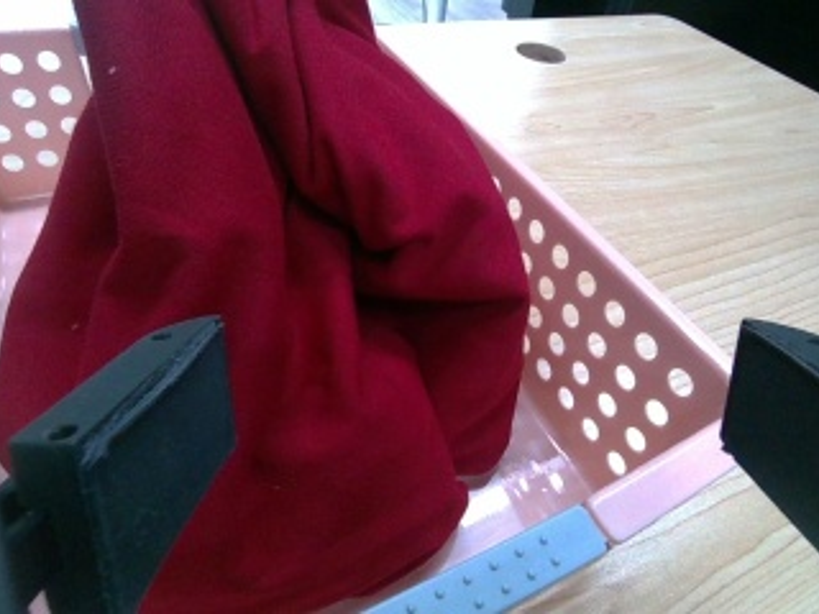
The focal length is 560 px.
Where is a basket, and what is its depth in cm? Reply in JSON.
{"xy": [605, 385], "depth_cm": 19.1}
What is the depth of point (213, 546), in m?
0.130
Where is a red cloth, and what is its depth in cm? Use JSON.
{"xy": [270, 280], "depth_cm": 12.7}
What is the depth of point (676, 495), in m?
0.122
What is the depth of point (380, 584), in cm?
16.7
